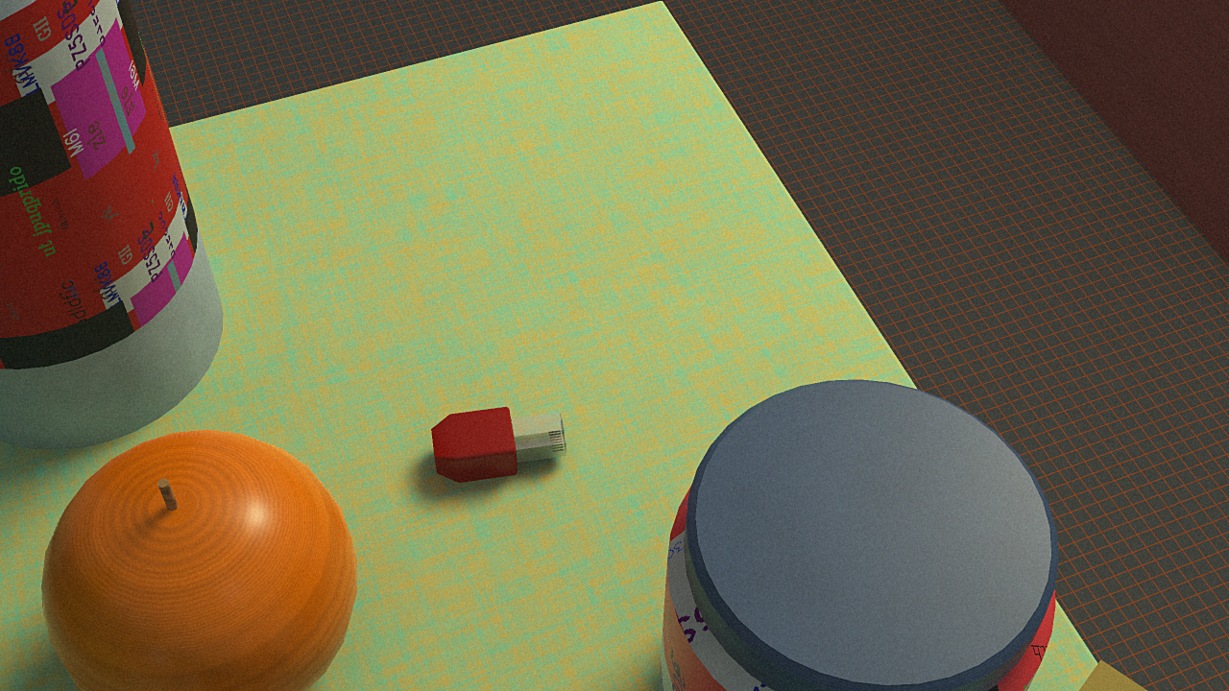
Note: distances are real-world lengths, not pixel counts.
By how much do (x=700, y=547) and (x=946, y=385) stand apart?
132.9 cm

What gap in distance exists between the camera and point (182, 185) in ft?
1.46

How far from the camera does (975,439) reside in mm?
347

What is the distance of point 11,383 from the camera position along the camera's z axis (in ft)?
1.42

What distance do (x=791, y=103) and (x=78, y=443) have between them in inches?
59.48

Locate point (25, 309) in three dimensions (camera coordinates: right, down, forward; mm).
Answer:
(-158, -10, 409)

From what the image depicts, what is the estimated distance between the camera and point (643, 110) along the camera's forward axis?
0.55 meters

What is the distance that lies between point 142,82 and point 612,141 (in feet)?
0.61

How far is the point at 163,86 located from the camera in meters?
1.89

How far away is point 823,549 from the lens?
32.9cm

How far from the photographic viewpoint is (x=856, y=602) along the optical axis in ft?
1.05

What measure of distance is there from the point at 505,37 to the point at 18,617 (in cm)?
160.1

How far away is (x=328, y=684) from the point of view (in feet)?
1.35

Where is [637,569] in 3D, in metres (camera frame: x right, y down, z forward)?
(0.006, 0.064, 0.435)

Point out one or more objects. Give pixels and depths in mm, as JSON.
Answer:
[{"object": "jar", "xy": [858, 551], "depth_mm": 328}]

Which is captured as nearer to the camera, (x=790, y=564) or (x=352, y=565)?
(x=790, y=564)

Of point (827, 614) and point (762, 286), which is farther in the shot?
point (762, 286)

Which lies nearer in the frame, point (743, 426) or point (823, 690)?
point (823, 690)
